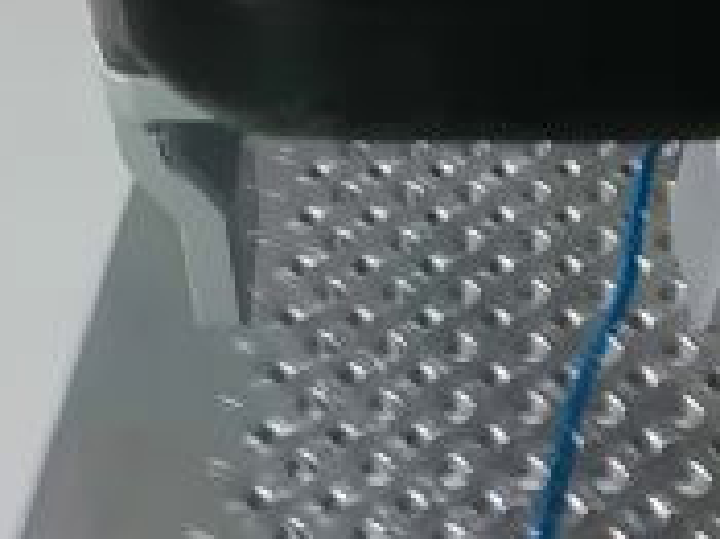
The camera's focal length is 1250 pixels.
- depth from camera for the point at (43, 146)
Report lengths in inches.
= 55.8
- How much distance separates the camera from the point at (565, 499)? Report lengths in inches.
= 12.8
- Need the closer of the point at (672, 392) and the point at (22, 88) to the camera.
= point at (672, 392)
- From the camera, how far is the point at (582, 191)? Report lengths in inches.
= 15.4
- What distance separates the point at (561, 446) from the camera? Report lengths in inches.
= 12.9
